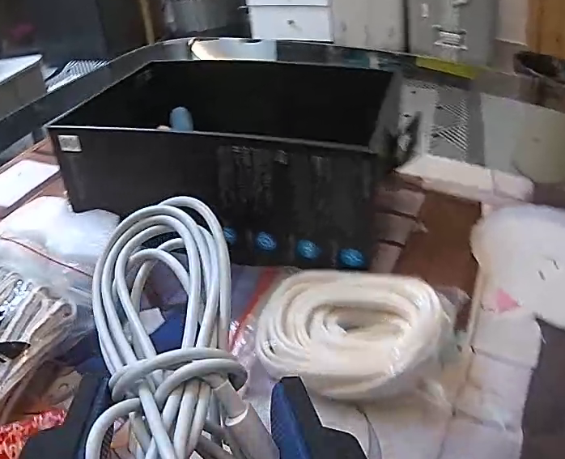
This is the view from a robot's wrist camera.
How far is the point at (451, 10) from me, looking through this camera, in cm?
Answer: That's 165.9 cm.
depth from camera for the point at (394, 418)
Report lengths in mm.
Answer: The point at (394, 418) sits about 183 mm away.
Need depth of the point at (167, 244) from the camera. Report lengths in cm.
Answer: Looks like 14.4 cm.
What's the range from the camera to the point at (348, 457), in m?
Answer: Roughly 0.087 m.
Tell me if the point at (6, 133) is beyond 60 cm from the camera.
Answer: no
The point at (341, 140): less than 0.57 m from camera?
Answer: yes
